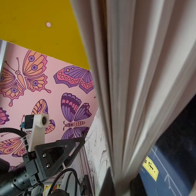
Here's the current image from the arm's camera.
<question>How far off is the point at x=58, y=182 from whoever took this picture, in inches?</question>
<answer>Roughly 26.9 inches from the viewpoint.</answer>
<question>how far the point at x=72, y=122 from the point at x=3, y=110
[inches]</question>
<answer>Roughly 11.0 inches in a straight line.</answer>
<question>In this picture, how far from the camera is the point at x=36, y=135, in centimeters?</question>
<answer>38.5 centimeters, roughly.</answer>
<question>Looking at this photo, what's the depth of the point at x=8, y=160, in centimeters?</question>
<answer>Depth: 78.0 centimeters.</answer>
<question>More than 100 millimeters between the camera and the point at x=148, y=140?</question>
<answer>No</answer>
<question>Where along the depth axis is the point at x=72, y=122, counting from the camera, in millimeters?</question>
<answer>It's about 765 millimeters away.</answer>
